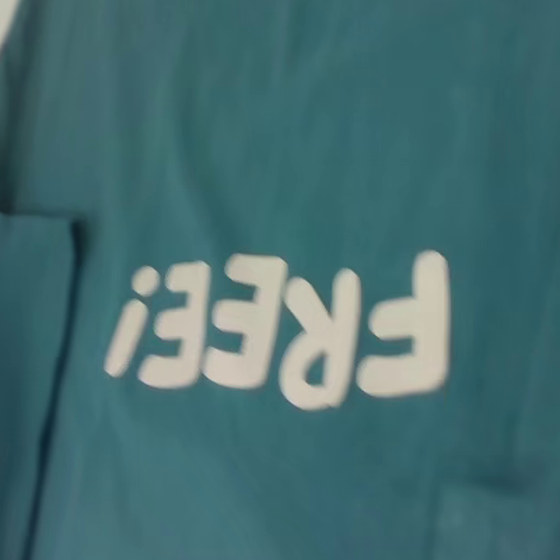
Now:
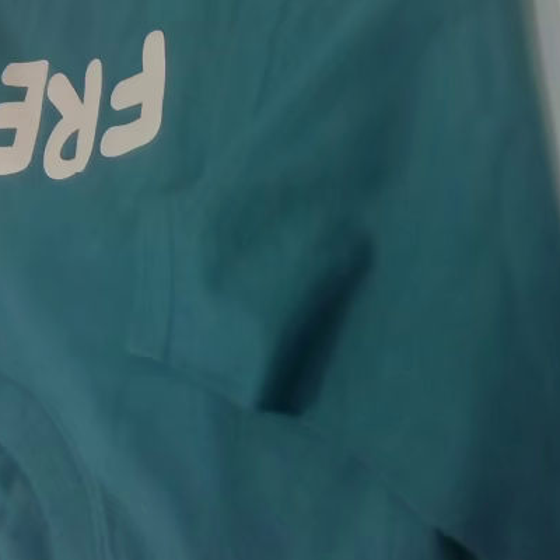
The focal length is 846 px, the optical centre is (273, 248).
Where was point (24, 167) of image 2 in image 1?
[255, 382]
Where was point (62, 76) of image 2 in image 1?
[304, 282]
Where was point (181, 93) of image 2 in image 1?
[473, 334]
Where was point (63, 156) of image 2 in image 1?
[307, 379]
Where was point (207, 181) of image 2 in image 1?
[540, 476]
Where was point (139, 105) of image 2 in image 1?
[410, 338]
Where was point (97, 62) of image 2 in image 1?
[350, 273]
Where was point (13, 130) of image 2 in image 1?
[240, 335]
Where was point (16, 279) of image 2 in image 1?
[245, 520]
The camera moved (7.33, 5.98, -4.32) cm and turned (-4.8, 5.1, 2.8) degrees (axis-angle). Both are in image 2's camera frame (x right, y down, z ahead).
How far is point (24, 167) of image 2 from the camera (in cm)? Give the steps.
Match in image 1: (255, 382)
Lens distortion: small
Corrected for the turn = (255, 382) rotated by (4.8, -5.1, -2.8) degrees = (185, 313)
Parallax in x = 185 - 24 = 161 px
Pixels from centre = 185 - 273 = -88 px
Depth = (focal length × move right - pixels from centre × move ahead) / parallax = (846 × 7.33 - (-88) × (-4.32)) / 161 = (6201.18 - 380.16) / 161 = 5821.02 / 161 = 36.2 cm
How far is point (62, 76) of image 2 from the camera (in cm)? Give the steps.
Match in image 1: (304, 282)
Lens distortion: small
Corrected for the turn = (304, 282) rotated by (4.8, -5.1, -2.8) degrees = (229, 211)
Parallax in x = 229 - 62 = 167 px
Pixels from centre = 229 - 273 = -44 px
Depth = (focal length × move right - pixels from centre × move ahead) / parallax = (846 × 7.33 - (-44) × (-4.32)) / 167 = (6201.18 - 190.08) / 167 = 6011.1 / 167 = 36.0 cm
